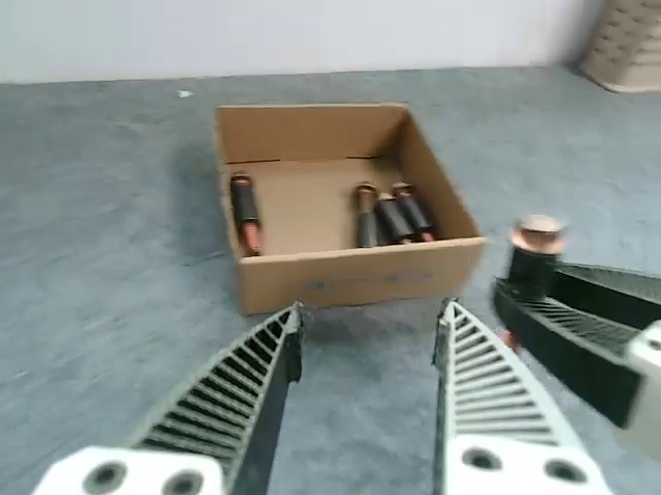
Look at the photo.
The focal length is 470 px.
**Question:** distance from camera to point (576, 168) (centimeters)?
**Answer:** 45 centimetres

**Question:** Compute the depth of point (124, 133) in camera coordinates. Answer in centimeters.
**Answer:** 40 centimetres

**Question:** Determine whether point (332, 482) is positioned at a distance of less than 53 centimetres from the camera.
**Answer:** Yes

